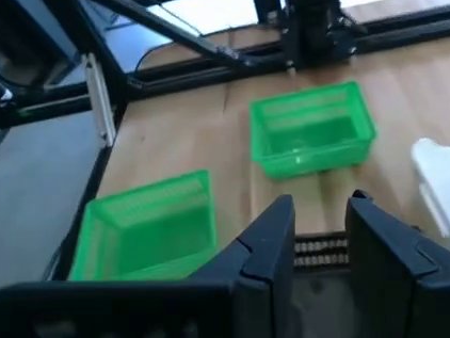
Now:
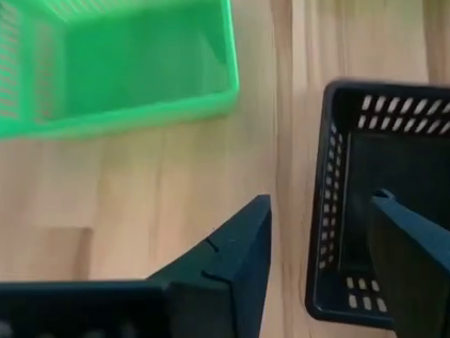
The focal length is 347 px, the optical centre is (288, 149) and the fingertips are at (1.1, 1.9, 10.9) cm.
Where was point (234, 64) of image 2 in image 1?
[213, 235]
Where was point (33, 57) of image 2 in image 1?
[105, 248]
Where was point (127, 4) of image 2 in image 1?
[159, 214]
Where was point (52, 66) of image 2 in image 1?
[112, 253]
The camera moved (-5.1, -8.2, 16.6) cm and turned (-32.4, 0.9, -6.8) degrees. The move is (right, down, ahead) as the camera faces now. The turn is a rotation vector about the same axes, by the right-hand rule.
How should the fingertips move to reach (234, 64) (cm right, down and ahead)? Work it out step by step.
In image 1: (213, 235)
Lens distortion: small
With the camera's turn undone = (213, 235) rotated by (32.4, -0.9, 6.8) degrees = (207, 23)
Shift in y = 23 - 64 = -41 px
Pixels from centre = 23 - 149 = -126 px
Depth = (focal length * move down - pixels from centre * move ahead) / shift = (347 * (-8.2) - (-126) * 16.6) / (-41) = (-2845.4 - (-2091.6)) / (-41) = -753.8 / (-41) = 18.4 cm
Right of the camera = (x - centre x) * depth / focal length = (234 - 288) * 18.4 / 347 = -2.9 cm
Down from the camera = (y - centre y) * depth / focal length = (64 - 149) * 18.4 / 347 = -4.5 cm
From the fingertips = (right, down, depth) - fingertips = (-2.9, -4.5, 18.4) - (1.1, 1.9, 10.9) = (-4.0, -6.4, 7.5) cm
Between the fingers? no
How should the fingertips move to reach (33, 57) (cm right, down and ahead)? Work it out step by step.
In image 1: (105, 248)
Lens distortion: small
With the camera's turn undone = (105, 248) rotated by (32.4, -0.9, 6.8) degrees = (95, 23)
Shift in x = 95 - 33 = 62 px
Pixels from centre = 95 - 288 = -193 px
Depth = (focal length * move right - pixels from centre * move ahead) / shift = (347 * (-5.1) - (-193) * 16.6) / 62 = (-1769.7 - (-3203.8)) / 62 = 1434.1 / 62 = 23.1 cm
Right of the camera ~ -17.2 cm
Down from the camera ~ -6.2 cm
From the fingertips = (right, down, depth) - fingertips = (-17.2, -6.2, 23.1) - (1.1, 1.9, 10.9) = (-18.3, -8.1, 12.2) cm
Between the fingers? no
